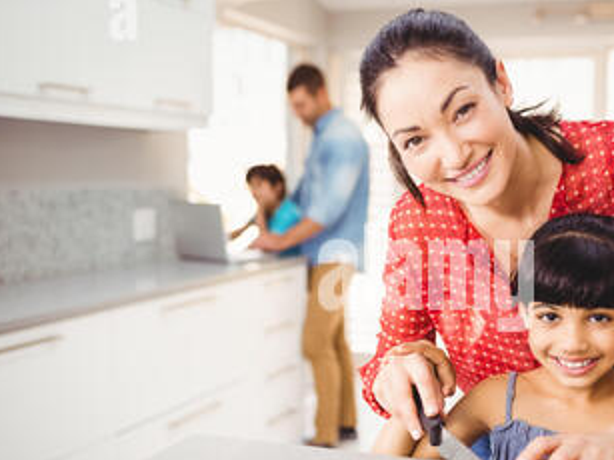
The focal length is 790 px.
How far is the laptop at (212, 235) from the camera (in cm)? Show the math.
Edge pixels: (174, 244), (258, 253)
Actual size ≈ 31.4 cm
Size in pixels = √((258 − 174)² + (253 − 244)²) = 84 px
Distance from the camera = focal length × actual size / size in pixels = 790 × 31.4 / 84 = 295.3 cm
